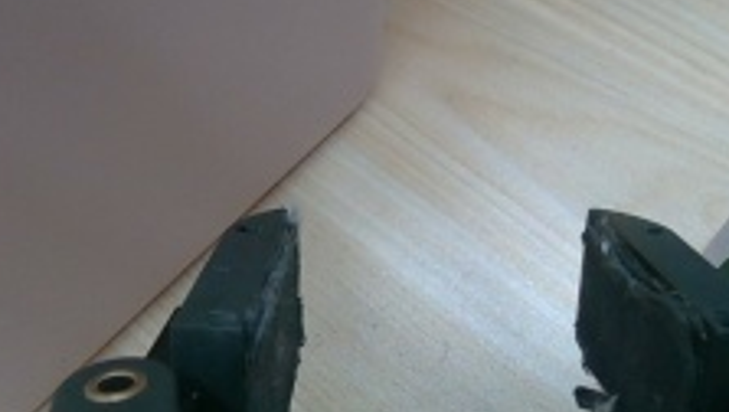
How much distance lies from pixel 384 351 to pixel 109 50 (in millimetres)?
86

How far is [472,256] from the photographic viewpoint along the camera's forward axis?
172 mm

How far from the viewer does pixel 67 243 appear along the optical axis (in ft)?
0.42

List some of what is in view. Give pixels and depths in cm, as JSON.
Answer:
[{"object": "pink box wall", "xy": [14, 70], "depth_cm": 10.0}]

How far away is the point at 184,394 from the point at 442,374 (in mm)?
92

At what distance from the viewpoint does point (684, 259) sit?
0.08 m

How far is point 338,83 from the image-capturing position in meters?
0.18

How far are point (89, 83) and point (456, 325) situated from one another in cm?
9.3

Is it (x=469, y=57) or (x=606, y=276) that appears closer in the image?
(x=606, y=276)

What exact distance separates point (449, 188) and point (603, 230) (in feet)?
0.30

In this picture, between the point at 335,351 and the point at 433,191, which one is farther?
the point at 433,191

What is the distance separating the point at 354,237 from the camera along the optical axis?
17.5 centimetres

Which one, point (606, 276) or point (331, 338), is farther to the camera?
point (331, 338)

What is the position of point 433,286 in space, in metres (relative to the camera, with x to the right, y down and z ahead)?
(0.016, 0.019, 0.167)

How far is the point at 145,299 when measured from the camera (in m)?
0.16

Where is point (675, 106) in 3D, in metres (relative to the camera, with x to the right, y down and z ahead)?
(0.087, -0.028, 0.197)

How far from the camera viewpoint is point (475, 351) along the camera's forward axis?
15.9 centimetres

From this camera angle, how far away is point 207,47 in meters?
0.13
